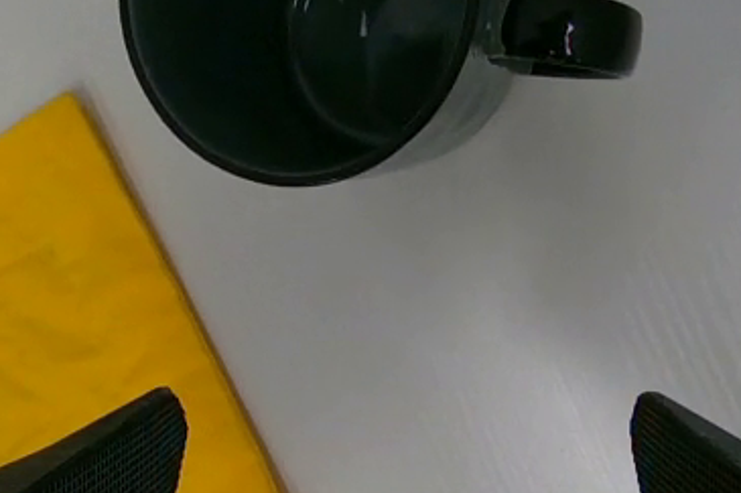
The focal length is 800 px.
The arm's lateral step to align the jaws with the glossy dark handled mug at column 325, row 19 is 3 centimeters to the left.
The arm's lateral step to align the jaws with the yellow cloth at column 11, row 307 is 16 centimeters to the left.
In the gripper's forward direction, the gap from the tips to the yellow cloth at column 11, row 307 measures 13 centimeters.
